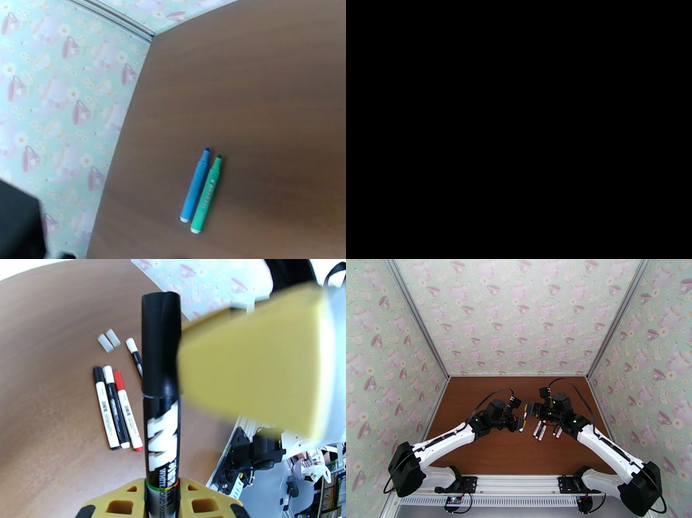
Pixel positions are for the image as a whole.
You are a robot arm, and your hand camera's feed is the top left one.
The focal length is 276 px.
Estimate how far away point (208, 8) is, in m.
0.583
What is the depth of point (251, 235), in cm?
33.6
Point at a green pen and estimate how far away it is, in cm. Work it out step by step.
Pixel: (207, 194)
Edges: (194, 232), (220, 155)
Span in pixels = sqrt((220 - 194)**2 + (232 - 155)**2) = 81 px
Physical span ~ 12.0 cm
Depth = focal length * physical span / span in pixels = 276 * 12.0 / 81 = 40.9 cm
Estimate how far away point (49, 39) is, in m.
0.619
